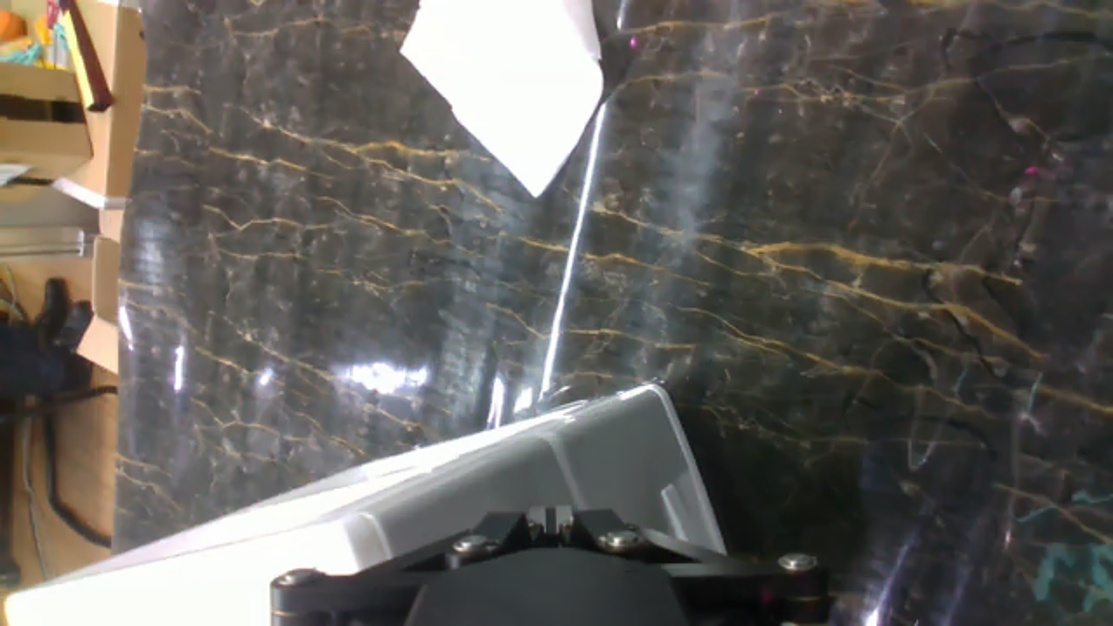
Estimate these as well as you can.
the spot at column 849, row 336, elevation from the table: 0.0 centimetres.
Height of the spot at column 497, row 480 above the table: 16.1 centimetres.
